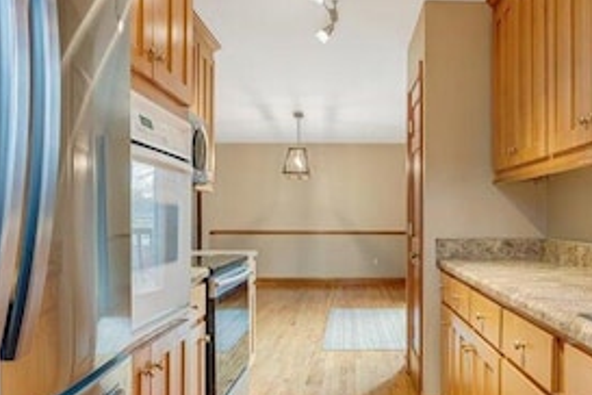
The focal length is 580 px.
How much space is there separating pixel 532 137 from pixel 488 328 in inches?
38.3

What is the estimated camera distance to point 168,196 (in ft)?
6.35

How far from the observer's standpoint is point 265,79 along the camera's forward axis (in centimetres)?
548

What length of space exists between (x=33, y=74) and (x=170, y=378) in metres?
1.50

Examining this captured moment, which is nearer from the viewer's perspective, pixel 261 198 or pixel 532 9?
pixel 532 9

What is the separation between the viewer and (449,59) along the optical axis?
11.0 feet

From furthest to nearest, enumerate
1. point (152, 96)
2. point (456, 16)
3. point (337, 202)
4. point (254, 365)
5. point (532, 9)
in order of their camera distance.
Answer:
point (337, 202), point (254, 365), point (456, 16), point (532, 9), point (152, 96)

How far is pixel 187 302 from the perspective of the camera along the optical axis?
2.18m

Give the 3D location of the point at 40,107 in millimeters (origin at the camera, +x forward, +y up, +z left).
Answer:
(726, 103, 295)

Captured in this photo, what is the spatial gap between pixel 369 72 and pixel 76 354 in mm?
4482

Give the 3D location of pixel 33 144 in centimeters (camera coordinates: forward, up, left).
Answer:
(74, 6, 31)

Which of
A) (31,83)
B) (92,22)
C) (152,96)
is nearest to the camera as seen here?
(31,83)

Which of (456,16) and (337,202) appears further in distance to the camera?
(337,202)

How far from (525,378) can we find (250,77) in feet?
14.0

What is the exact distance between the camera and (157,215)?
183 centimetres

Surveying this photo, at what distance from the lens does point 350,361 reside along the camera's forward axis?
4.49 meters

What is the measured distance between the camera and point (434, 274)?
3298mm

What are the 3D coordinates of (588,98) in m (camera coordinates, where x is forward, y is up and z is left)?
(1.91, 0.34, -1.02)

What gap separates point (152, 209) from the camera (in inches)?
70.4

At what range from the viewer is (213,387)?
2754 mm

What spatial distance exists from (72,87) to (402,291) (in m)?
8.00

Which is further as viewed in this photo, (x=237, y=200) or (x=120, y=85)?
(x=237, y=200)

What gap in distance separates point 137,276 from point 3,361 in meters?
0.96
